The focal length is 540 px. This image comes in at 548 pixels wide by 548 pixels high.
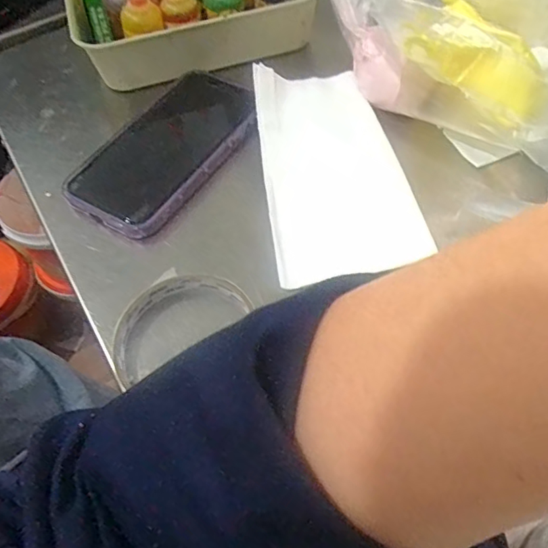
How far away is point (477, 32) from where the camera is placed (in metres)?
0.33

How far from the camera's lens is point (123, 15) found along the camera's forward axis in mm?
408

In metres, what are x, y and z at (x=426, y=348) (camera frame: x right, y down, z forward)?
(0.027, 0.013, 0.097)

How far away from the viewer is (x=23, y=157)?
397 millimetres

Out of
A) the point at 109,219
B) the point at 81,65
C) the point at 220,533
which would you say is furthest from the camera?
the point at 81,65

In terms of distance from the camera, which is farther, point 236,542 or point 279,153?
point 279,153

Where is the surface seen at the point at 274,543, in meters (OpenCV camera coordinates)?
(0.000, 0.108, 0.217)

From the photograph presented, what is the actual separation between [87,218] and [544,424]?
0.33m

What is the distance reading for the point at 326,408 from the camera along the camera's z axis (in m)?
0.12

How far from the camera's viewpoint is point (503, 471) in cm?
9.0

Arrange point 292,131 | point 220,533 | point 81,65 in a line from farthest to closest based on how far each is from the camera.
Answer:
point 81,65
point 292,131
point 220,533

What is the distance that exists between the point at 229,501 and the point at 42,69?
0.44 metres

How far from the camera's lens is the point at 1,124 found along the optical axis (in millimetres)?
432

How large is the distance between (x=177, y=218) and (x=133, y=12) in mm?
172

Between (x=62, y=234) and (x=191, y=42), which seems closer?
(x=62, y=234)

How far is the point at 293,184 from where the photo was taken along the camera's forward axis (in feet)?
1.25

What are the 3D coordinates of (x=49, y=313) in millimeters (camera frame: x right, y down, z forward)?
(-457, 80, 1102)

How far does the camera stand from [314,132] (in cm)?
41.1

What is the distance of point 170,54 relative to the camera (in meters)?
0.44

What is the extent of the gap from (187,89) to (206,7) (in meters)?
0.07

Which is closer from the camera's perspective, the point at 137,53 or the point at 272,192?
the point at 272,192

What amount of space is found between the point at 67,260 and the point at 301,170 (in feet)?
0.56

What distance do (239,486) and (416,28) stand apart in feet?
0.88
